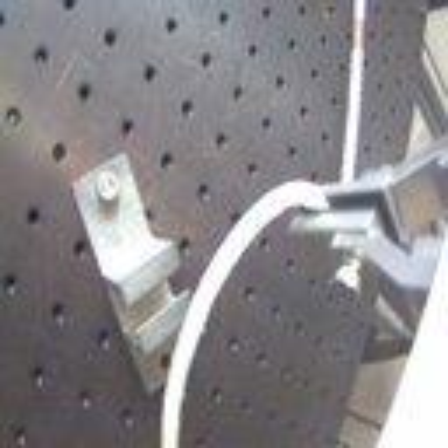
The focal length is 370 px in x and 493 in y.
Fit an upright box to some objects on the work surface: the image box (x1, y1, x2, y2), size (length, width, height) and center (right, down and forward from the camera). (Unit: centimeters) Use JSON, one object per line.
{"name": "metal bracket", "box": [74, 154, 189, 392], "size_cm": [8.6, 2.9, 2.8], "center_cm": [-3.7, 2.0, 16.3]}

